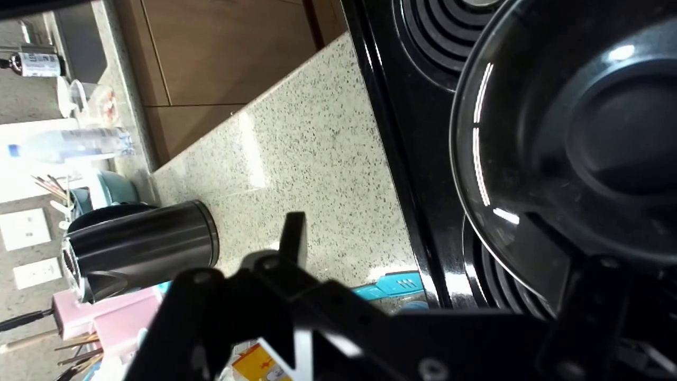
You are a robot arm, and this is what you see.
- The spot at pixel <147, 361> — depth? I need it in centimetres.
- roughly 7.9 centimeters
- how far away is the spot at pixel <182, 266> from the spot at pixel <358, 17>
I need it in centimetres.
- roughly 61.0 centimeters
- Is distance camera to the spot at pixel <358, 17> smaller than 30 centimeters? Write 1 for yes and 0 for no.
- 0
- Of the spot at pixel <71, 265> and the spot at pixel <6, 258>, which sits deeper in the scene?
- the spot at pixel <6, 258>
- I'd like to know the distance between the spot at pixel <147, 361> and the spot at pixel <454, 77>. I need it in centimetres.
- roughly 30.9 centimeters
